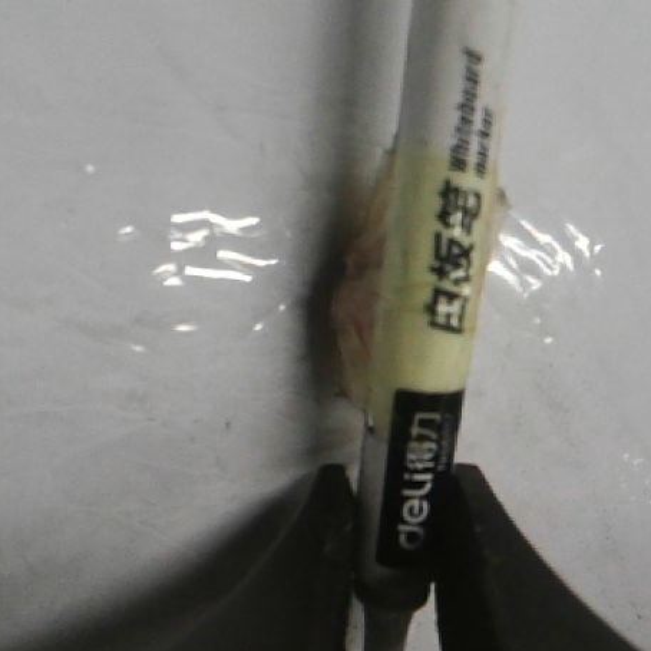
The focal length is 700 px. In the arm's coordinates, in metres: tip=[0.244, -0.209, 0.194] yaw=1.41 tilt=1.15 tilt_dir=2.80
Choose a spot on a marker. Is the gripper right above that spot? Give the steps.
Marker: pixel (439, 215)
Spot straight below the gripper: (398, 516)
Error right in the image ≈ -0.017 m (measured parallel to the ground, though from here the point appears right of the landing spot)
Error up in the image ≈ 0.012 m
Image right, in the arm's axes = (cos(yaw), sin(yaw)) = (cos(1.41), sin(1.41)) = (0.160, 0.987)
Image up, in the arm's axes = (-sin(yaw), cos(yaw)) = (-0.987, 0.160)
Move = error right · image right + error up · image up = -0.017 · (0.160, 0.987) + 0.012 · (-0.987, 0.160) = (-0.015, -0.015) m
Target = tip + move = (0.244, -0.209) + (-0.015, -0.015) = (0.229, -0.224) m
Distance to move = √((-0.015)² + (-0.015)²) = 0.021 m
Lined up (within 0.02 m)? 0.021 ≥ 0.02, so no
